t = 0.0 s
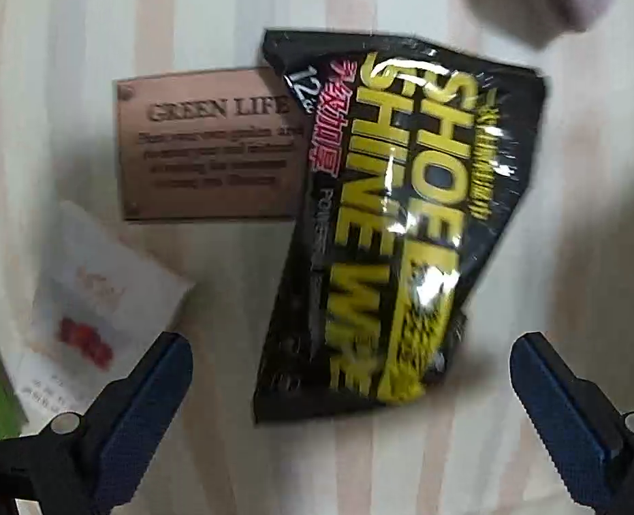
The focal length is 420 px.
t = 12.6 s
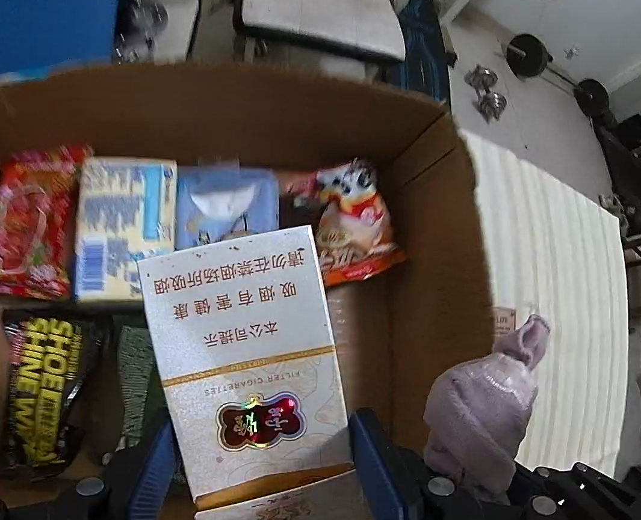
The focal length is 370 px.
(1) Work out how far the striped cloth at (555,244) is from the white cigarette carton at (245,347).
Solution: approximately 45 cm
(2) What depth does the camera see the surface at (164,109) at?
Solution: approximately 20 cm
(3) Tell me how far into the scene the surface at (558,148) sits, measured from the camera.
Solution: approximately 173 cm
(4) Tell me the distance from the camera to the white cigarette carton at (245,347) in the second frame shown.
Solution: approximately 10 cm
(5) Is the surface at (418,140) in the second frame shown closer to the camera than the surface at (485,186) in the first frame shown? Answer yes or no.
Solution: no
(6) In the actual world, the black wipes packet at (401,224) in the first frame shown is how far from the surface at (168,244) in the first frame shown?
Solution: approximately 7 cm
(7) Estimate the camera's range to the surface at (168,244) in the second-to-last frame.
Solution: approximately 12 cm
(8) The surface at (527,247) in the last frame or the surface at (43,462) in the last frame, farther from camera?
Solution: the surface at (527,247) in the last frame
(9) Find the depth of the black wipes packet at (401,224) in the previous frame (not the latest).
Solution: approximately 11 cm
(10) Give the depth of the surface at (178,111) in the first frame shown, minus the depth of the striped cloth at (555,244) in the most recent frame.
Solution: -30 cm
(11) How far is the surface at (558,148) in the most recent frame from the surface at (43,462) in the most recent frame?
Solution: approximately 234 cm
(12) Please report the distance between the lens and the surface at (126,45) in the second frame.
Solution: approximately 58 cm
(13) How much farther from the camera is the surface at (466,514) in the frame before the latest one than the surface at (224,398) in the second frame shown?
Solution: 6 cm
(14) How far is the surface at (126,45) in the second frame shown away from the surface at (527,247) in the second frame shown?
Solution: approximately 76 cm
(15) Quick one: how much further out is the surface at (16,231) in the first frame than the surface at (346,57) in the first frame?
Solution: approximately 2 cm
